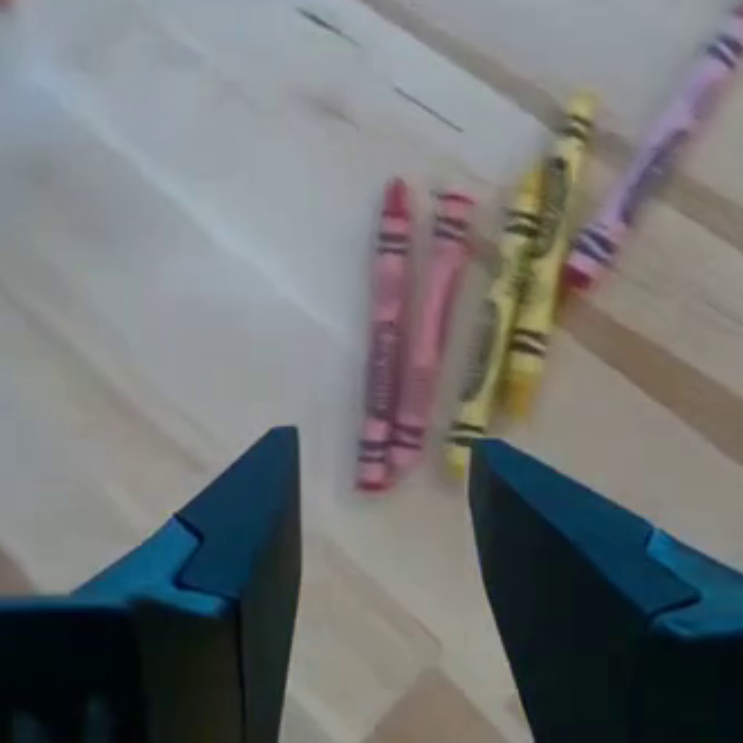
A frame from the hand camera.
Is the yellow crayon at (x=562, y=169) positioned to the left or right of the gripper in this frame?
Right.
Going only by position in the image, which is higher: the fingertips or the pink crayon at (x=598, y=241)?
The pink crayon at (x=598, y=241).
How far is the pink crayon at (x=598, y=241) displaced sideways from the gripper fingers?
Right 6.1 cm.
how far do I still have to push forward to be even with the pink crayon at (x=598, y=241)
About 10.0 cm.
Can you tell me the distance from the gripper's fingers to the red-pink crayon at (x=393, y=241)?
About 11.8 cm.
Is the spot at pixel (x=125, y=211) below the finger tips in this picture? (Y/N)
N.
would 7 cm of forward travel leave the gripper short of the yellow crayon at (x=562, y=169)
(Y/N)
Y.
